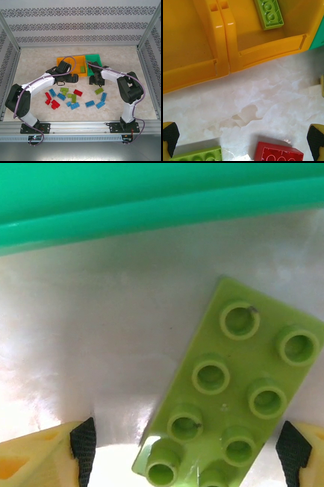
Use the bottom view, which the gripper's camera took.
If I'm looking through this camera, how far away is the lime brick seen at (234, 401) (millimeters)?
86
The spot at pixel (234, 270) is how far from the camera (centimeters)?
8.0
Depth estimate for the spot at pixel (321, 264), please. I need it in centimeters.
7.6
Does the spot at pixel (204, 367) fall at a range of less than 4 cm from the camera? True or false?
False
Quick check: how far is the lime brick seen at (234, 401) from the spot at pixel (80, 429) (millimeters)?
45
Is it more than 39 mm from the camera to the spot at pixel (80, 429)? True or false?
True
